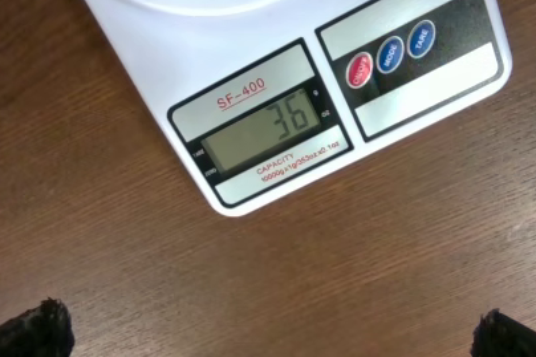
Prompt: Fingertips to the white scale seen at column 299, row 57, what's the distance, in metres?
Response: My estimate: 0.124 metres.

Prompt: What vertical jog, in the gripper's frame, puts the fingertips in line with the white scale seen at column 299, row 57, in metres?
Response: It's 0.038 metres up in the gripper's frame.

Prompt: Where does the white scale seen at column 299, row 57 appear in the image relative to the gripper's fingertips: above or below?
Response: In the image, the white scale seen at column 299, row 57 is above the gripper's fingertips.

